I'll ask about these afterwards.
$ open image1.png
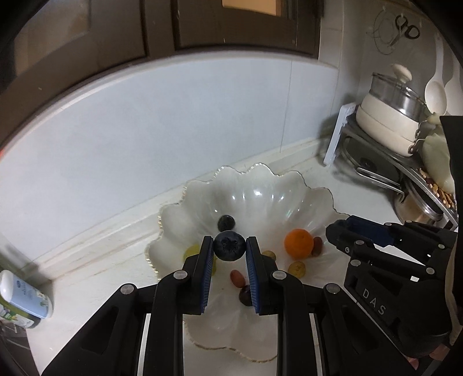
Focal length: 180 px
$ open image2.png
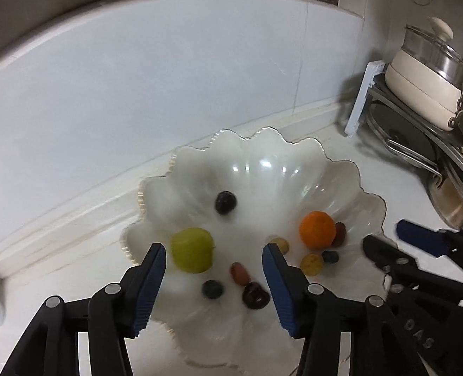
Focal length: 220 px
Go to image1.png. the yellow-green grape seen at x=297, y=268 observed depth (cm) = 21.8
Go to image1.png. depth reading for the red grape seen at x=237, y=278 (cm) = 21.8
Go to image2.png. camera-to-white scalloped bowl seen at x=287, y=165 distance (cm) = 28.6
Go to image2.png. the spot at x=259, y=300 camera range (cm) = 19.0
